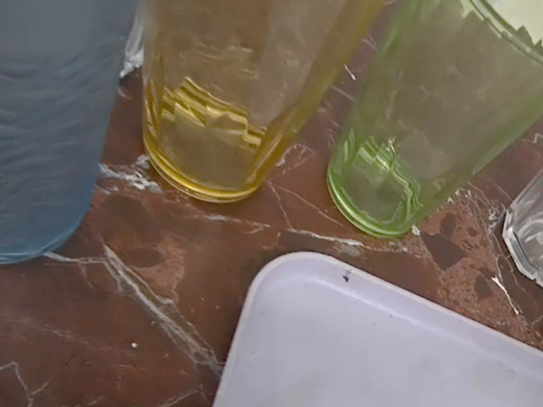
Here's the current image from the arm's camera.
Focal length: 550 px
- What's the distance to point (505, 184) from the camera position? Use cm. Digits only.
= 37.9
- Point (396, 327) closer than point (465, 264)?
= Yes
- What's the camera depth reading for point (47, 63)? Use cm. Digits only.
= 16.4
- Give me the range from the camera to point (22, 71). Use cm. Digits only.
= 16.2
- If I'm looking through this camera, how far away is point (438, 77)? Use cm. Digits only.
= 22.5
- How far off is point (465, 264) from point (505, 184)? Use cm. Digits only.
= 8.9
